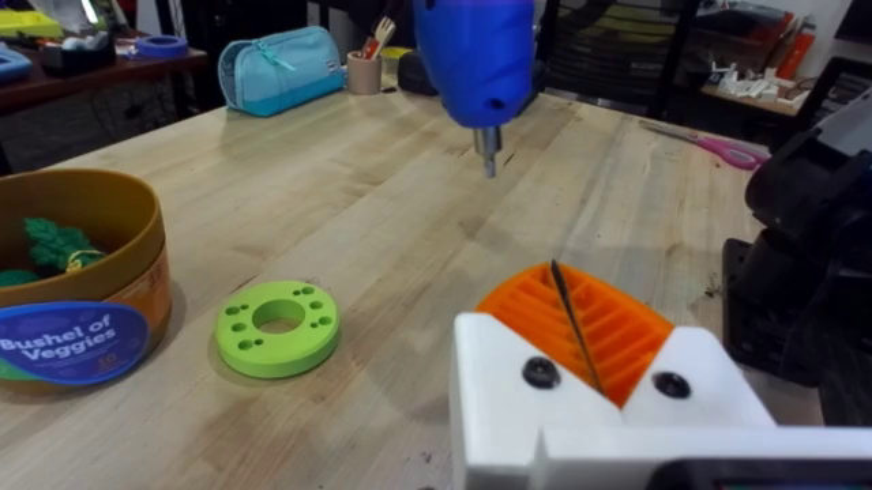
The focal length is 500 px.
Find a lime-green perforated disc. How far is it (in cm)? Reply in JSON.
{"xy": [277, 327], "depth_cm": 37.2}
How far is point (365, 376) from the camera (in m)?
0.348
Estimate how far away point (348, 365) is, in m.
0.355
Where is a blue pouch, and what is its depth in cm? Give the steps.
Position in the image: (278, 68)
Opposite edges: (273, 34), (288, 109)
Size in pixels = √((288 - 273)² + (109 - 34)²) = 76 px
Actual size ≈ 11.0 cm
Distance = focal length × actual size / size in pixels = 500 × 11.0 / 76 = 72.4 cm
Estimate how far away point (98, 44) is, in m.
1.169
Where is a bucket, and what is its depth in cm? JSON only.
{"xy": [82, 278], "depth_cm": 28.0}
